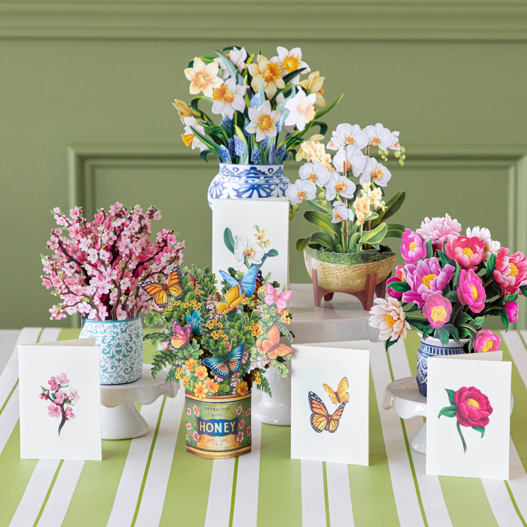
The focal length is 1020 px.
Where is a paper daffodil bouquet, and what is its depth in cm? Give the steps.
Position in the image: (252, 106)
Endpoints: (179, 112), (340, 96)
Size in the image = sqrt((340 - 179)^2 + (112 - 96)^2) = 162 px
True size ≈ 26.5 cm
Distance from the camera = focal length * true size / size in the image = 1020 * 26.5 / 162 = 166.9 cm
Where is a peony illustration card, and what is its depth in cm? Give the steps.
Position in the image: (468, 416)
Endpoints: (466, 476), (470, 354)
Size in the image = sqrt((470 - 466)^2 + (476 - 354)^2) = 122 px
True size ≈ 17.2 cm
Distance from the camera = focal length * true size / size in the image = 1020 * 17.2 / 122 = 143.8 cm
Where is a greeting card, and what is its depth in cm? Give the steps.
Position in the image: (330, 401)
Endpoints: (328, 460), (331, 342)
Size in the image = sqrt((331 - 328)^2 + (460 - 342)^2) = 118 px
True size ≈ 17.0 cm
Distance from the camera = focal length * true size / size in the image = 1020 * 17.0 / 118 = 146.9 cm
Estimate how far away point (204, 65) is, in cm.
165.8
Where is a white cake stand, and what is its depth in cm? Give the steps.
Position in the image: (410, 406)
Endpoints: (388, 385), (425, 422)
Size in the image = sqrt((425 - 388)^2 + (422 - 385)^2) = 52 px
True size ≈ 7.9 cm
Distance from the camera = focal length * true size / size in the image = 1020 * 7.9 / 52 = 155.0 cm
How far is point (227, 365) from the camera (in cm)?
144.8
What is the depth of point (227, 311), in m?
1.453
